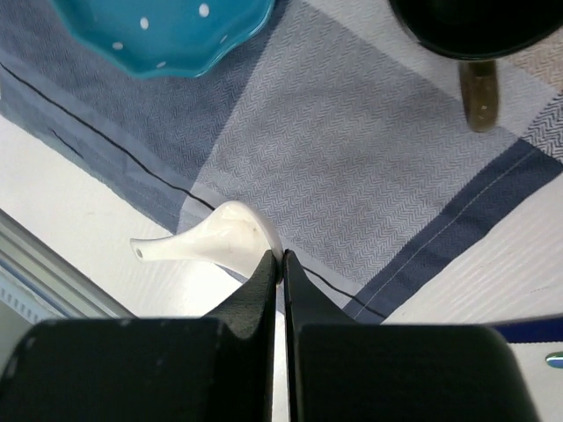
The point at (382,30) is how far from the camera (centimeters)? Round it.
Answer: 19 centimeters
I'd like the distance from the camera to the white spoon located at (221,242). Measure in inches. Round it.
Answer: 7 inches
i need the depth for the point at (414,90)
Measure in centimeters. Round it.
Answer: 20 centimeters
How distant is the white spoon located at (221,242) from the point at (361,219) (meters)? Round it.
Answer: 0.11 meters
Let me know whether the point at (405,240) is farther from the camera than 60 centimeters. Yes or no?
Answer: no
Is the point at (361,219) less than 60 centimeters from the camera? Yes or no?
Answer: yes
